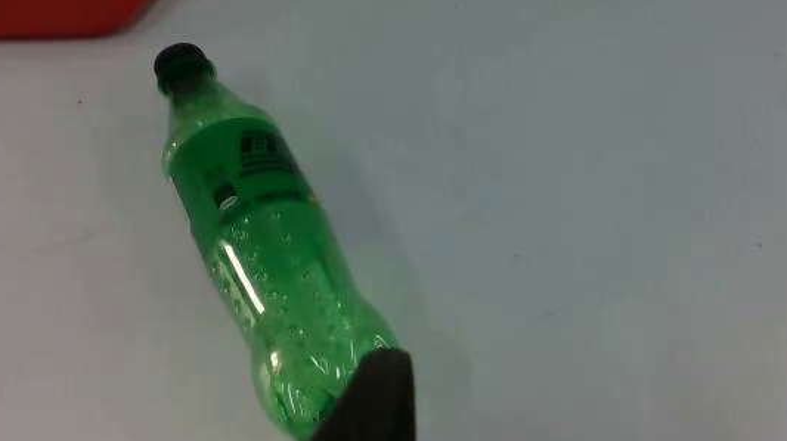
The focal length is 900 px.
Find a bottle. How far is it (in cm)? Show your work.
Pixel: (275, 264)
Endpoints: (206, 261), (315, 200)
Size in the image = √((315 − 206)² + (261 − 200)²) = 125 px
Physical size ≈ 5.6 cm
Depth = focal length × physical size / size in the image = 900 × 5.6 / 125 = 40.3 cm
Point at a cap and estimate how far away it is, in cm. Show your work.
Pixel: (180, 61)
Endpoints: (156, 74), (204, 54)
Size in the image = √((204 − 156)² + (74 − 54)²) = 52 px
Physical size ≈ 2.8 cm
Depth = focal length × physical size / size in the image = 900 × 2.8 / 52 = 48.5 cm
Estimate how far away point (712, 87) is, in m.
0.532
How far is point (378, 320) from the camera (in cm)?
39.6
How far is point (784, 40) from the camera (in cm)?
55.7
